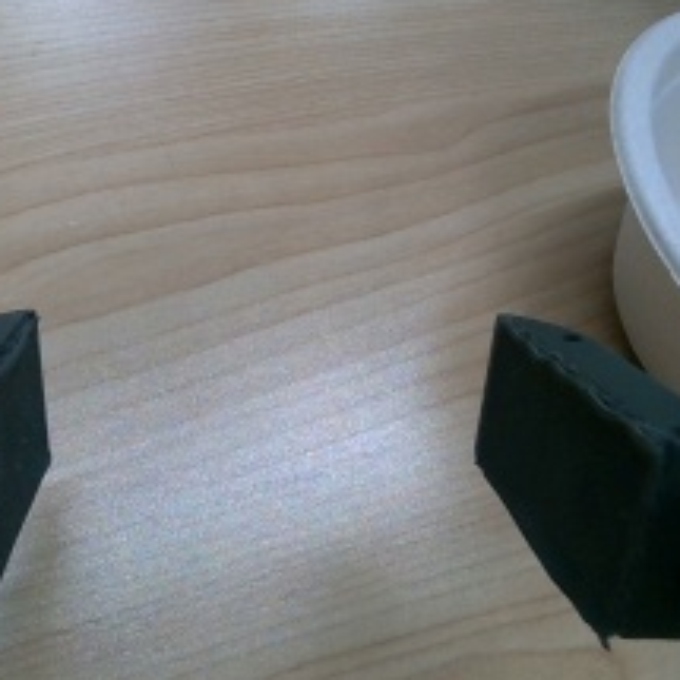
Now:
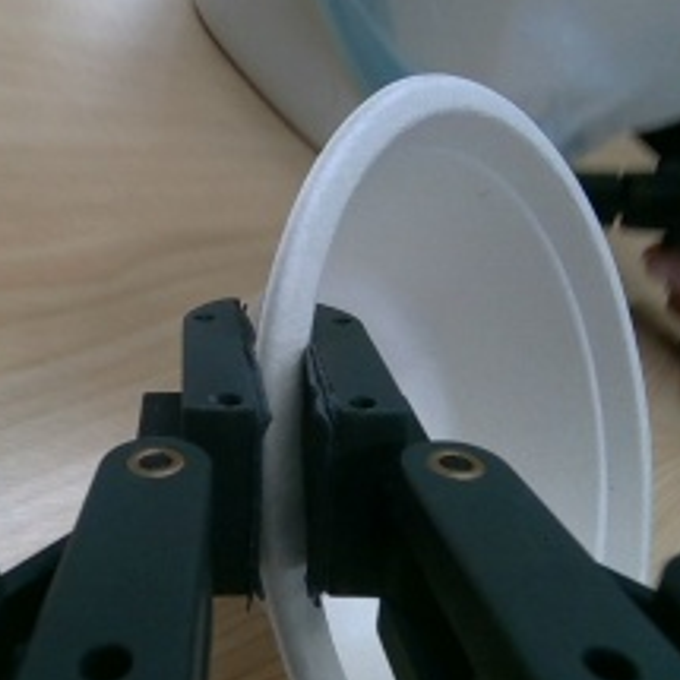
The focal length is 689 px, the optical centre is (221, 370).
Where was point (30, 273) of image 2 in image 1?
[364, 144]
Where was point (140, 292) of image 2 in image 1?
[482, 160]
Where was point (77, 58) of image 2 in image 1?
out of view
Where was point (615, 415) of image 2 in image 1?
out of view
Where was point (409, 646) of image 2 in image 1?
on the gripper
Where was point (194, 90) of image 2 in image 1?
out of view
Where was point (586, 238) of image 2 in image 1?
out of view
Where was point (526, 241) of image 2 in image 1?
out of view
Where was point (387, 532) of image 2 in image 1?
on the gripper
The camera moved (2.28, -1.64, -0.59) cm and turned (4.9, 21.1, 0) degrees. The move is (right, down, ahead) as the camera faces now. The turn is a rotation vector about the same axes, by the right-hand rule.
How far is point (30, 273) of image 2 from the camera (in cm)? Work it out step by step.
In image 1: (364, 144)
Lens distortion: small
Without the rotation = (364, 144) rotated by (-4.9, -21.1, 0) degrees = (107, 210)
Parallax in x = 107 - 30 = 77 px
Pixels from centre = 107 - 221 = -114 px
Depth = (focal length × move right - pixels from centre × move ahead) / parallax = (689 × 2.28 - (-114) × (-0.59)) / 77 = (1570.92 - 67.26) / 77 = 1503.66 / 77 = 19.5 cm
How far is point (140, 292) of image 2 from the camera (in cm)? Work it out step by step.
In image 1: (482, 160)
Lens distortion: small
Without the rotation = (482, 160) rotated by (-4.9, -21.1, 0) degrees = (214, 235)
Parallax in x = 214 - 140 = 74 px
Pixels from centre = 214 - 221 = -7 px
Depth = (focal length × move right - pixels from centre × move ahead) / parallax = (689 × 2.28 - (-7) × (-0.59)) / 74 = (1570.92 - 4.13) / 74 = 1566.79 / 74 = 21.2 cm
